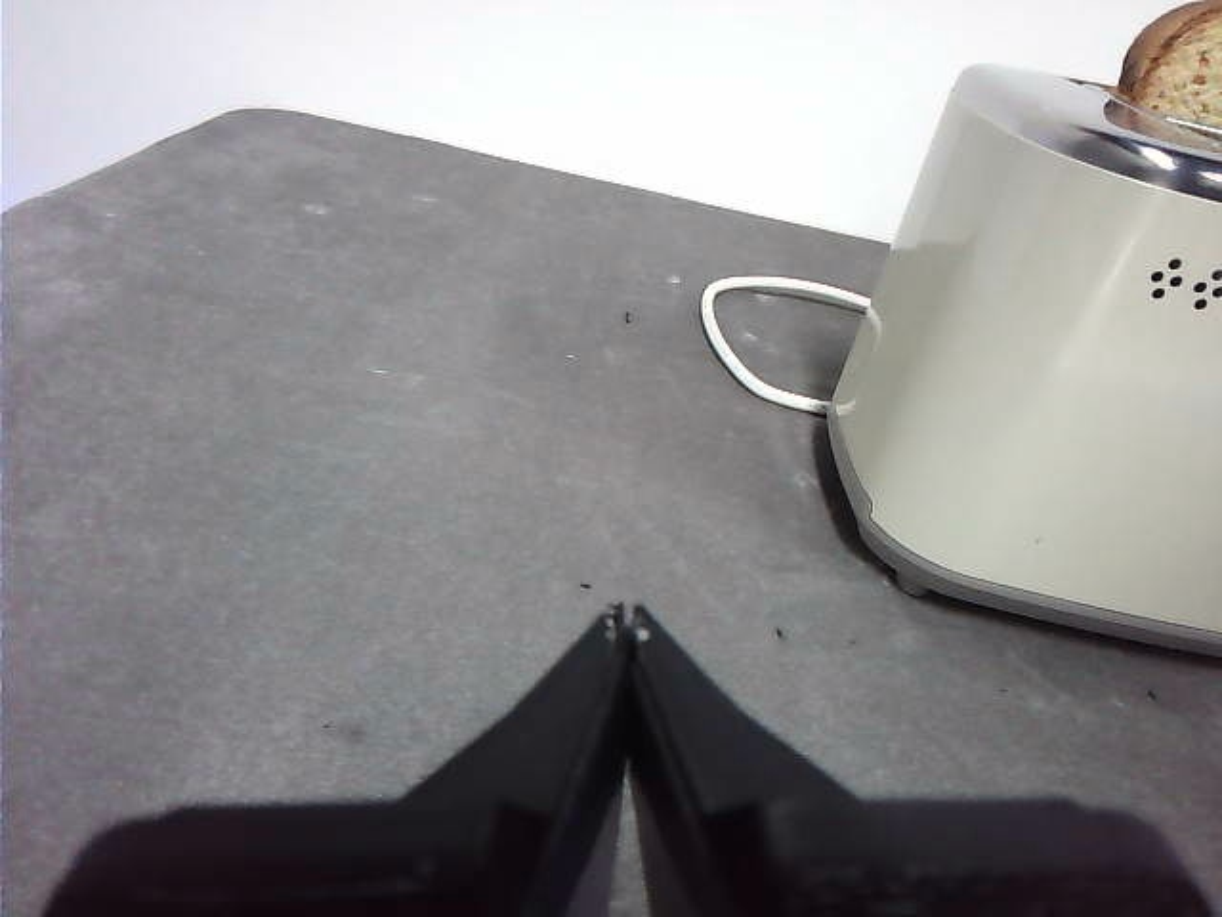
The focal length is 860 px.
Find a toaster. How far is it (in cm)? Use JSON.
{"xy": [1051, 383], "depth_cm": 28.4}
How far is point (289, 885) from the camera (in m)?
0.05
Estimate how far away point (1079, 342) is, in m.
0.28
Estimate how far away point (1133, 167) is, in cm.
25.0
